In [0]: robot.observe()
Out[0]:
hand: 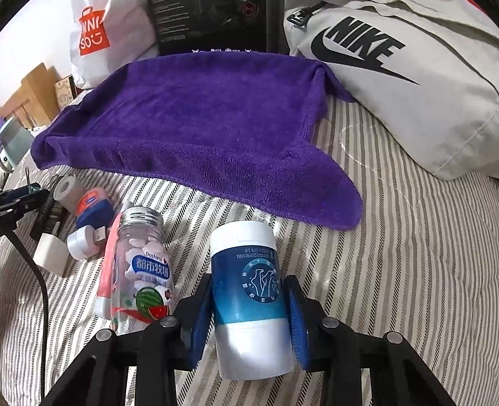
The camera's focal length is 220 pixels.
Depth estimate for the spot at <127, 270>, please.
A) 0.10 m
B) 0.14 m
A)
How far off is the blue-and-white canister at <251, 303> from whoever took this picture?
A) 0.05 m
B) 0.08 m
B)
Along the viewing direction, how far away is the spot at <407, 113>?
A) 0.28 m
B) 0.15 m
B)
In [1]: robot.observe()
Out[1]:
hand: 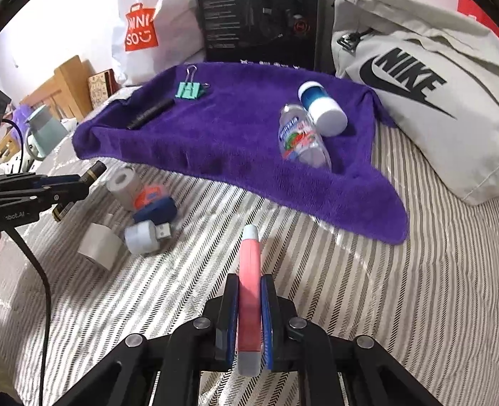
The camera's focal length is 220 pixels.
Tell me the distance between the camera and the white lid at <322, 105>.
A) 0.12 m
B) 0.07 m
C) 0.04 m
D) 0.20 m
D)
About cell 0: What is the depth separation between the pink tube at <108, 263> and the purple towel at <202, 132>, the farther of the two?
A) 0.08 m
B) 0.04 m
A)
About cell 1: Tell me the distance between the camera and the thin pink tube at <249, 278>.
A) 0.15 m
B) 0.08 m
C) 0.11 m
C)
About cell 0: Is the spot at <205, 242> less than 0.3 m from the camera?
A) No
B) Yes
B)
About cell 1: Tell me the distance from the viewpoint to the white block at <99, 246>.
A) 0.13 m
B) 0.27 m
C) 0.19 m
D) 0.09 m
A)
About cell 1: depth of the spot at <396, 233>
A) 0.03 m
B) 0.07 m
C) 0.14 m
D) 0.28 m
C)
